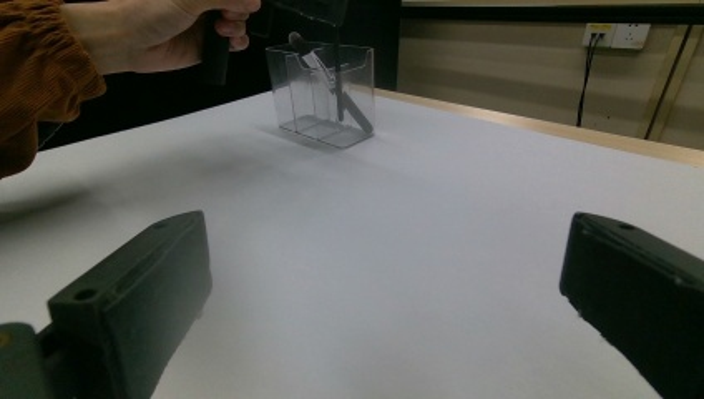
Find the depth of the surface at (337, 223).
289 mm
How much distance lies between the surface at (537, 246) and the surface at (472, 195), point to point?
76 mm
Report the depth value at the surface at (517, 353).
181 mm
what depth is the surface at (216, 353) at
193 mm
Which is more close to camera, the surface at (517, 328) or the surface at (472, 195)?
the surface at (517, 328)
